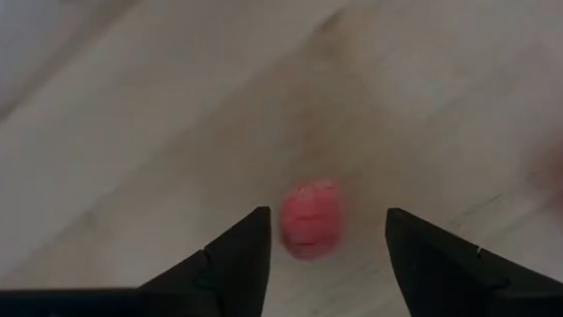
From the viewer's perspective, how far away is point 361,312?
122 mm

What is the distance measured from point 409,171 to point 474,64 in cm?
4.1

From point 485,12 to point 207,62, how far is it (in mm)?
95

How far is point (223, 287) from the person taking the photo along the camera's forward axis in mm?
61

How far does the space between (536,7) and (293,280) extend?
0.125 meters

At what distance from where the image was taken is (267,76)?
0.384 ft

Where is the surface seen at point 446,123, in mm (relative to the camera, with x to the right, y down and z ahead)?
(57, -12, 110)

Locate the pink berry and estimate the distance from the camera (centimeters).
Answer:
(312, 218), 11.0 centimeters

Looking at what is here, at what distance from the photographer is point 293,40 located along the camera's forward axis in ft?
0.376

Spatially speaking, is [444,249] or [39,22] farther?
[39,22]

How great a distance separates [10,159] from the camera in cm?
13.5

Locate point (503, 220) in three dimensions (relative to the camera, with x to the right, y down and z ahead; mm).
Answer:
(79, 22, 111)

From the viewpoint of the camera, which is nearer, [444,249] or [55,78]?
[444,249]

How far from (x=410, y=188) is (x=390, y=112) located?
0.091ft

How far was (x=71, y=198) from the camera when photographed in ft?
0.437

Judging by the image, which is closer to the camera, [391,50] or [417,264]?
[417,264]

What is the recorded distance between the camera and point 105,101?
12.7 centimetres

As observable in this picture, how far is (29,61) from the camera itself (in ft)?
0.424
